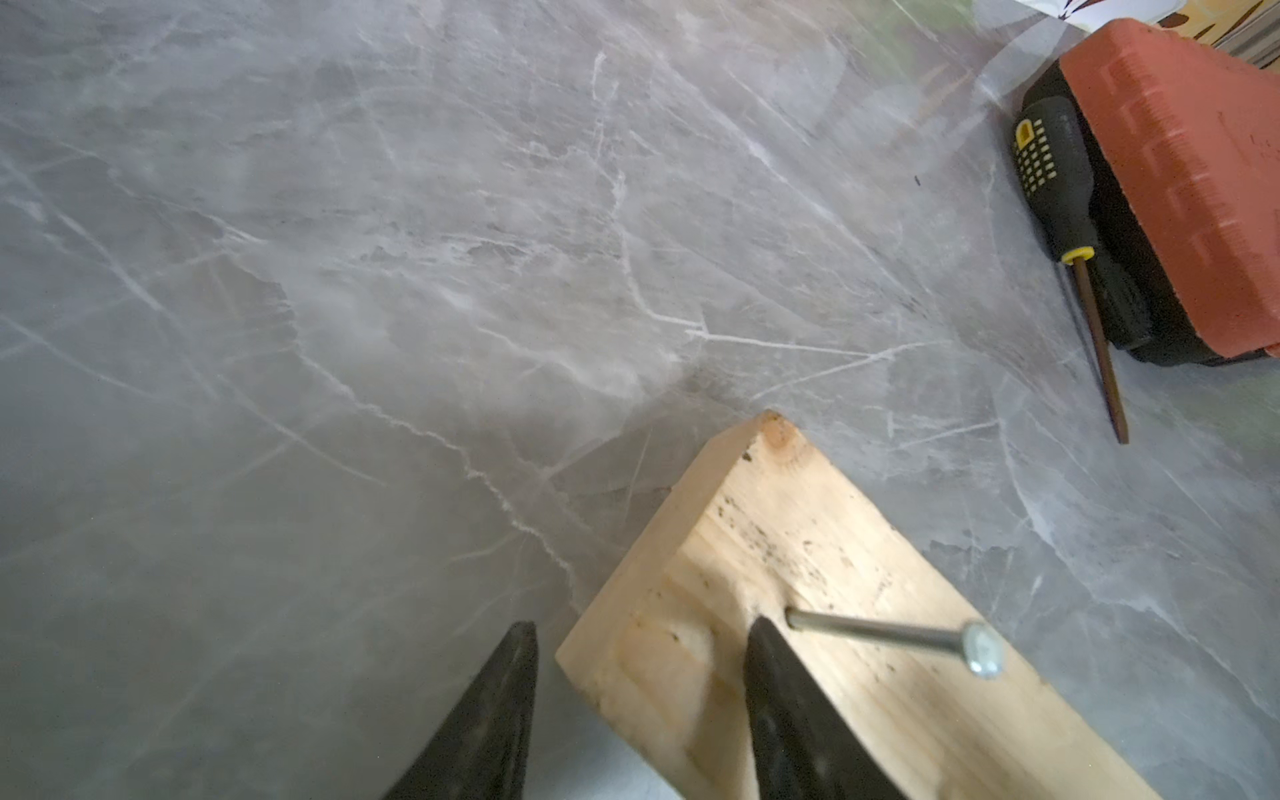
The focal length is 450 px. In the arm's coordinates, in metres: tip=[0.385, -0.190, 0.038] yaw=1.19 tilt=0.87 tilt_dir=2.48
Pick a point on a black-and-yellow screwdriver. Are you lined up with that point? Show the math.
Black-and-yellow screwdriver: pixel (1060, 180)
Spot straight below the gripper: (637, 649)
Error right in the picture ≈ 0.257 m
Error up in the picture ≈ 0.208 m
Picture right, in the arm's axes = (cos(yaw), sin(yaw)) = (cos(1.19), sin(1.19)) = (0.372, 0.928)
Picture up, in the arm's axes = (-sin(yaw), cos(yaw)) = (-0.928, 0.372)
Move = error right × picture right + error up × picture up = 0.257 × (0.372, 0.928) + 0.208 × (-0.928, 0.372) = (-0.097, 0.316) m
Target = tip + move = (0.385, -0.190) + (-0.097, 0.316) = (0.288, 0.126) m
Distance to move = √((-0.097)² + 0.316²) = 0.331 m
Lined up (within 0.02 m)? 0.331 ≥ 0.02, so no
